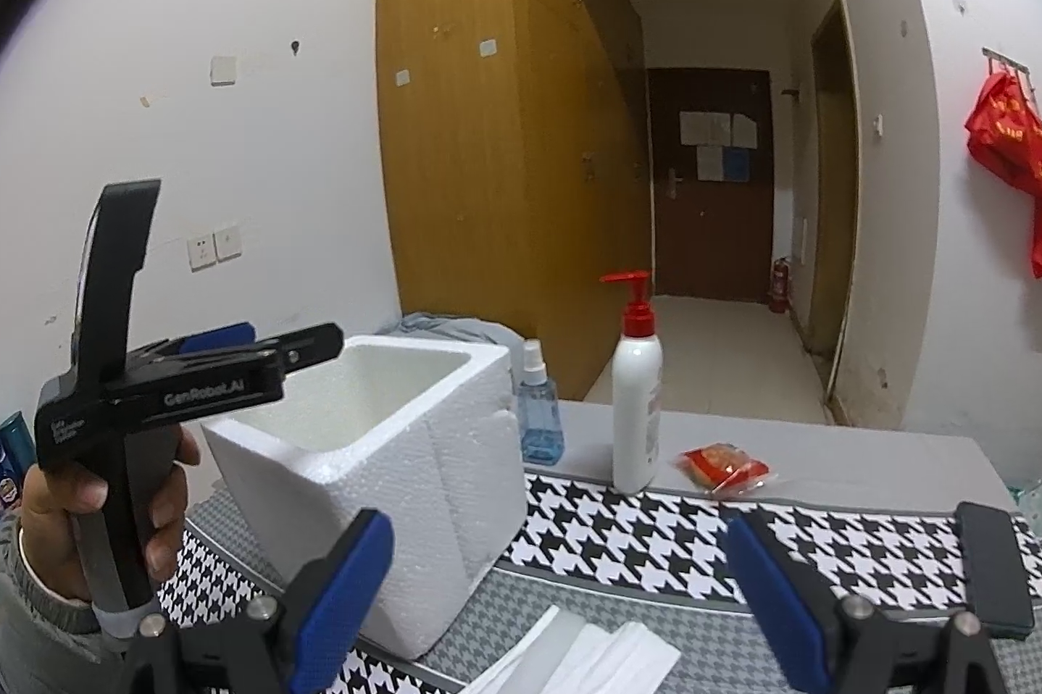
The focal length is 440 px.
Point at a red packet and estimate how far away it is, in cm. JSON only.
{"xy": [724, 467], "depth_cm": 39.3}
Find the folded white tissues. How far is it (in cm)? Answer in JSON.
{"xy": [564, 684], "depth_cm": 22.9}
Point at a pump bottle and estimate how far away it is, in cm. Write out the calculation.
Location: (634, 391)
Edges: (612, 383), (662, 380)
Span in the image = √((662 − 612)² + (383 − 380)²) = 50 px
True span ≈ 4.3 cm
Depth = focal length × true span ÷ span in the image = 440 × 4.3 ÷ 50 = 37.8 cm
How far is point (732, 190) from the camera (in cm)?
323.2
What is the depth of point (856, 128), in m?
1.363
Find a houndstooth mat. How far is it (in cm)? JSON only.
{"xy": [702, 551], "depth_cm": 33.3}
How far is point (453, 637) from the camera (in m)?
0.275
